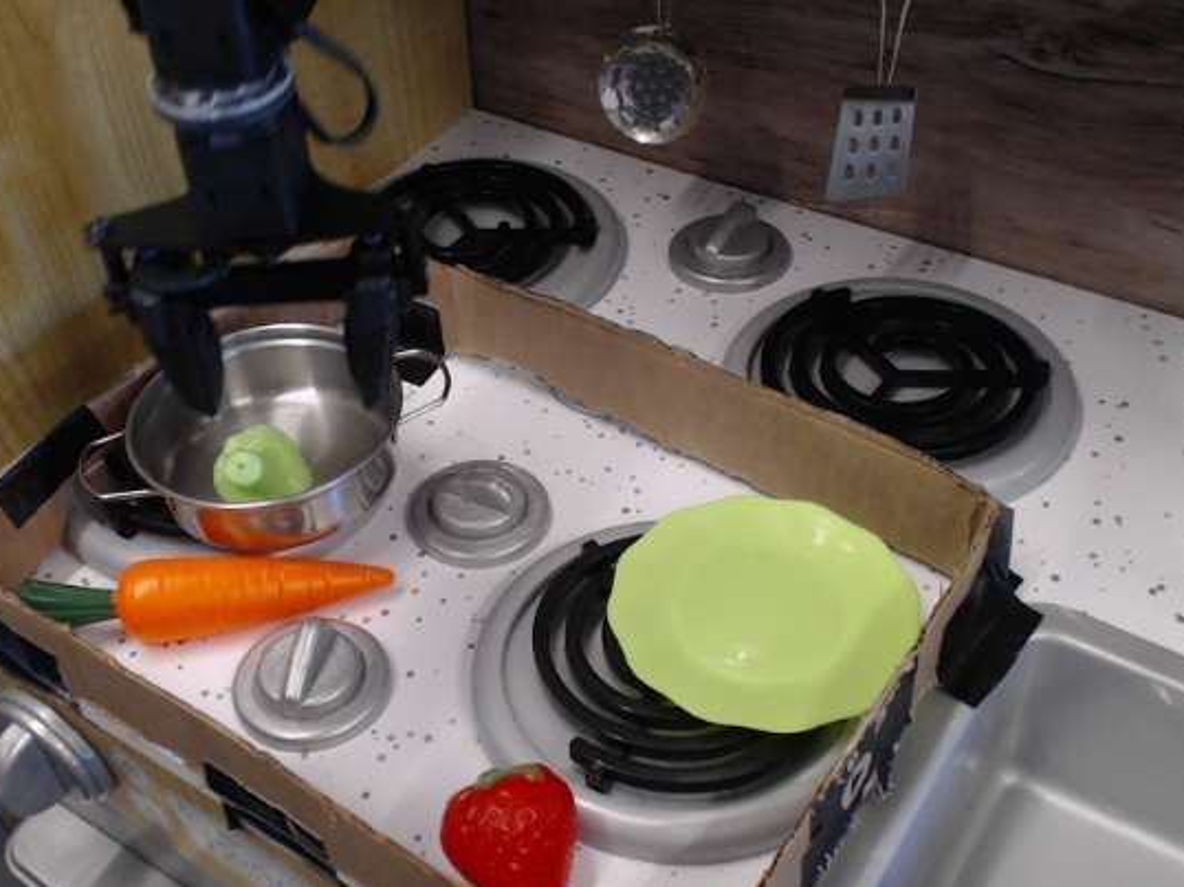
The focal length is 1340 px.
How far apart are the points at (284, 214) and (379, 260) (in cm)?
3.3
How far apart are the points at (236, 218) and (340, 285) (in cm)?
3.9
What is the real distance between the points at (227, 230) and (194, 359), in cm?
4.9
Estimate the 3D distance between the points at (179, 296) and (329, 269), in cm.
4.6
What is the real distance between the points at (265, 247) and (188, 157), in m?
0.034
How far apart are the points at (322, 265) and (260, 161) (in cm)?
4.6
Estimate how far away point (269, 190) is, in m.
0.381
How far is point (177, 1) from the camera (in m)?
0.342
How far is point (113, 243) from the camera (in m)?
0.396
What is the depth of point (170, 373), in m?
0.423
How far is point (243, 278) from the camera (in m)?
0.410
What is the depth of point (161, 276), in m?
0.406
